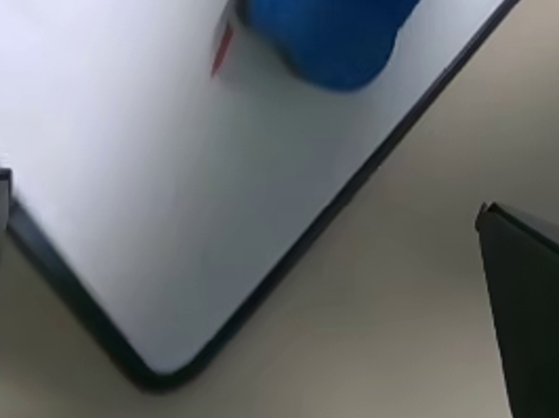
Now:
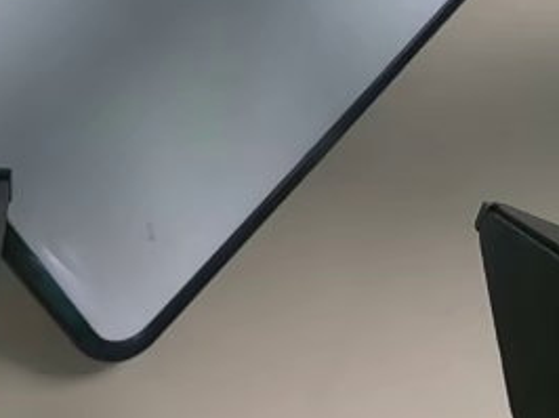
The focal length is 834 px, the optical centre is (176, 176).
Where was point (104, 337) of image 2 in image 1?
[151, 365]
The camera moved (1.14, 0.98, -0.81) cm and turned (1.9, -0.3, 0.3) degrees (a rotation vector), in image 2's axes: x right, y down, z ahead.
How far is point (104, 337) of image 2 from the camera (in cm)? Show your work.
Match in image 1: (151, 365)
Lens distortion: small
Without the rotation = (151, 365) rotated by (-1.9, 0.3, -0.3) degrees = (156, 394)
Disparity in y = 394 - 337 = 57 px
Pixels from centre = 394 - 176 = 218 px
Depth = (focal length * move down - pixels from centre * move ahead) / disparity = (834 * 0.98 - 218 * (-0.81)) / 57 = (817.32 - (-176.58)) / 57 = 993.9 / 57 = 17.4 cm
